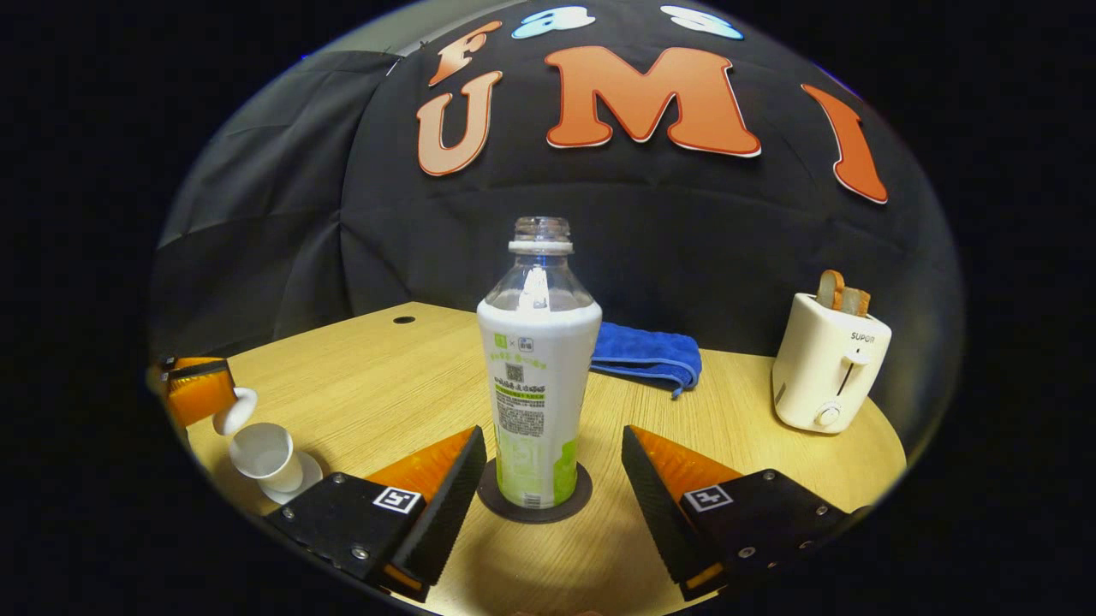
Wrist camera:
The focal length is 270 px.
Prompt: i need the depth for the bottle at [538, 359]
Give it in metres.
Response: Its depth is about 0.103 m.

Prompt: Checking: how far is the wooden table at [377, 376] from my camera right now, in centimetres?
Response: Roughly 32.1 cm.

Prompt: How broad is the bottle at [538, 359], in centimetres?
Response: Roughly 4.5 cm.

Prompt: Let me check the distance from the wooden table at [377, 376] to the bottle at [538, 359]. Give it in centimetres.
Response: Around 33.1 cm, point to point.

